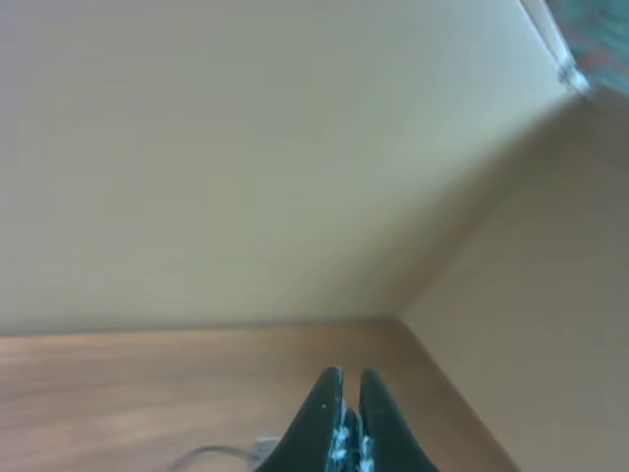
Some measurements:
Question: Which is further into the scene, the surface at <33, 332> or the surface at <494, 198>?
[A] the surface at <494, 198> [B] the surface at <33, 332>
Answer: [A] the surface at <494, 198>

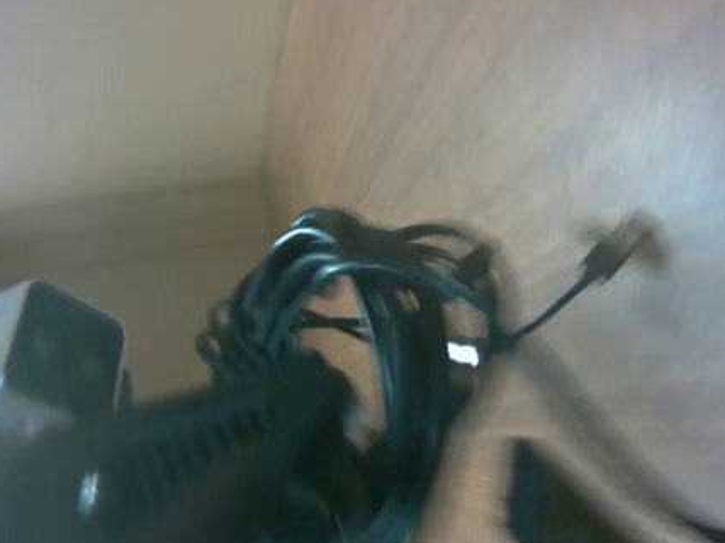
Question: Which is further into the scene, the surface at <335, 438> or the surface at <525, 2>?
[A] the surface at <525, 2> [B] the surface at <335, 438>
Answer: [A] the surface at <525, 2>

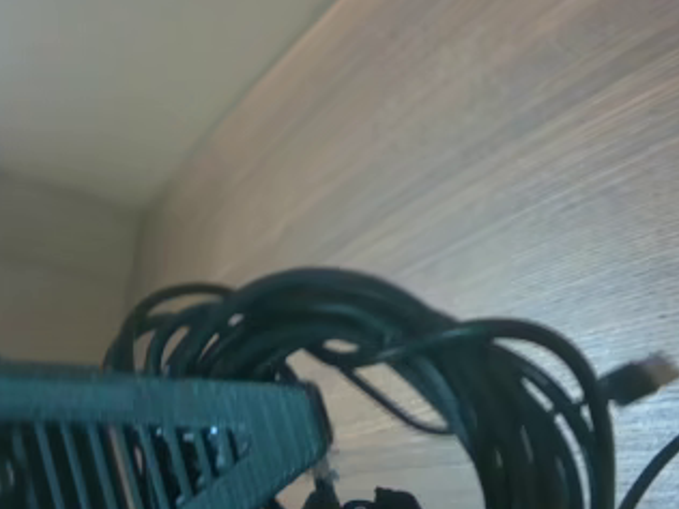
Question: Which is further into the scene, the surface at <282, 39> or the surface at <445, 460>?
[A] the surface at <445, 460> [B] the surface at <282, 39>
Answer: [B] the surface at <282, 39>

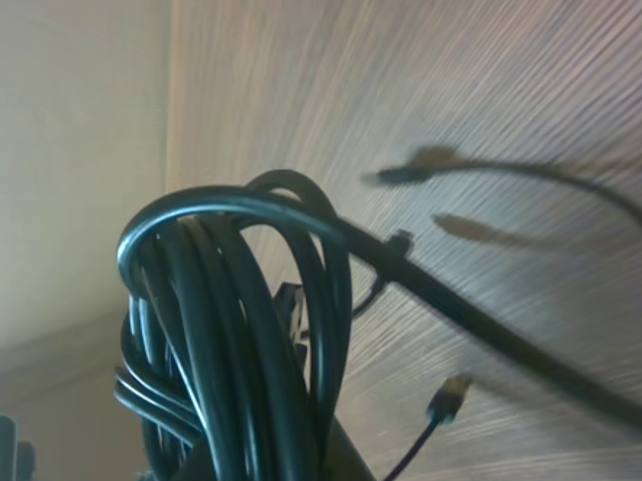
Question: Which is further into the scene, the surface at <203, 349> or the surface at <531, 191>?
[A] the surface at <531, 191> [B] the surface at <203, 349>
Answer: [A] the surface at <531, 191>

